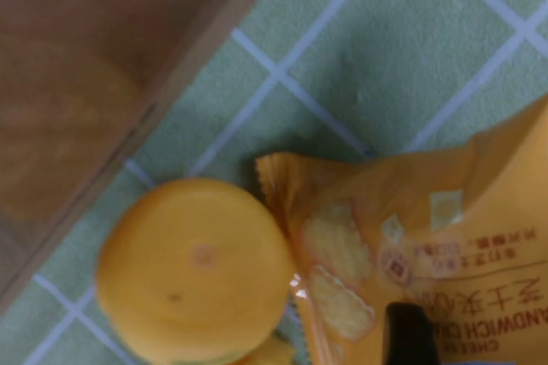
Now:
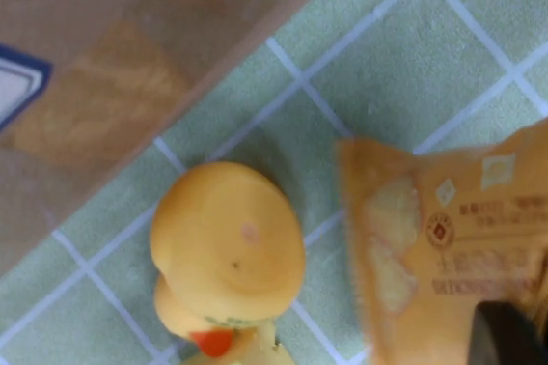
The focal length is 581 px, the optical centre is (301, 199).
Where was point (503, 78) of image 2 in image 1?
[512, 38]
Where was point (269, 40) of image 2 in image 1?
[235, 32]
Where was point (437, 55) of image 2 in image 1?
[430, 22]
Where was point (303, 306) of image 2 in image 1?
hidden
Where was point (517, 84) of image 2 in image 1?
[530, 42]
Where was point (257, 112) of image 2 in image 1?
[233, 116]
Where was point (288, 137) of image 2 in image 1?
[272, 140]
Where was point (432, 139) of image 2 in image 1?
[437, 121]
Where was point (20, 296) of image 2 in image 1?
[12, 349]
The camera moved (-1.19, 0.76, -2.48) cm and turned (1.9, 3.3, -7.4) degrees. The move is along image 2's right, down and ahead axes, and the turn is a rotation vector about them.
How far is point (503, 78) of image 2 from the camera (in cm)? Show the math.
In image 1: (512, 38)
Lens distortion: small
Without the rotation = (512, 38) rotated by (-1.9, -3.3, 7.4) degrees = (491, 87)
Parallax in x = 491 - 503 = -12 px
Pixels from centre = 491 - 301 = 190 px
Depth = (focal length * move right - pixels from centre * move ahead) / parallax = (581 * (-1.19) - 190 * (-2.48)) / (-12) = (-691.39 - (-471.2)) / (-12) = -220.19 / (-12) = 18.3 cm
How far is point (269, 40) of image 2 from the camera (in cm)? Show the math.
In image 1: (235, 32)
Lens distortion: small
Without the rotation = (235, 32) rotated by (-1.9, -3.3, 7.4) degrees = (223, 42)
Parallax in x = 223 - 269 = -46 px
Pixels from centre = 223 - 301 = -78 px
Depth = (focal length * move right - pixels from centre * move ahead) / parallax = (581 * (-1.19) - (-78) * (-2.48)) / (-46) = (-691.39 - 193.44) / (-46) = -884.83 / (-46) = 19.2 cm
